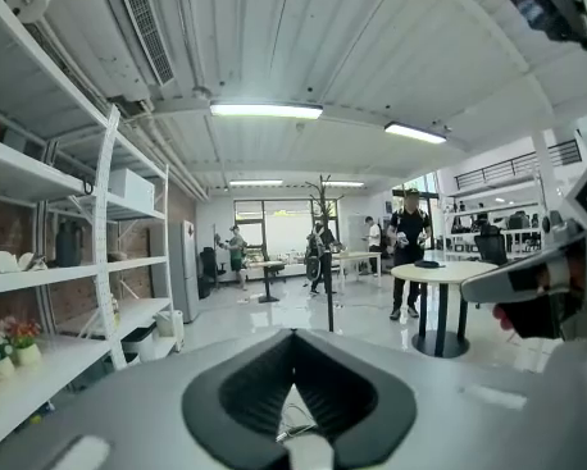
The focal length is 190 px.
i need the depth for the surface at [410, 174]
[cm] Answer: about 439.7 centimeters
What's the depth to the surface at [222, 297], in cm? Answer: about 386.1 centimeters
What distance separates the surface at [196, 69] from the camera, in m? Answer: about 1.469 meters
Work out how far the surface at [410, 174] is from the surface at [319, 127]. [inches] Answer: about 120.5 inches
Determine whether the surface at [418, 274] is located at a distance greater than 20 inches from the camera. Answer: yes
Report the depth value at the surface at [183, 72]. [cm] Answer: about 145.4 centimeters
